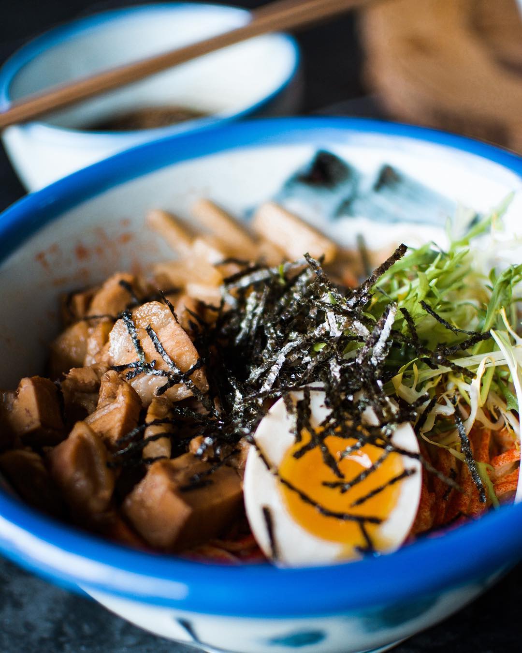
Q1. Give your best guess for how wide the braised pork belly cube at (182, 503) is. Measure in cm. Just the number.
A1. 2.7

Q2. Determine the physical width of the egg yolk at (335, 497). Measure in cm. Just the number.
A2. 2.9

Q3. What's the actual width across the egg white at (273, 499)? Measure in cm. Just the number.
A3. 4.1

Q4. Tell me the width of the soft boiled egg at (327, 498) in the real world. Measure in cm. Just the number.
A4. 4.1

Q5. From this vantage point, how far off is the braised pork belly cube at (182, 503)? Measure in cm. Just the number.
A5. 22.2

Q6. Pick the nearer of the egg yolk at (335, 497) and the white bowl interior at (168, 86).
A6. egg yolk

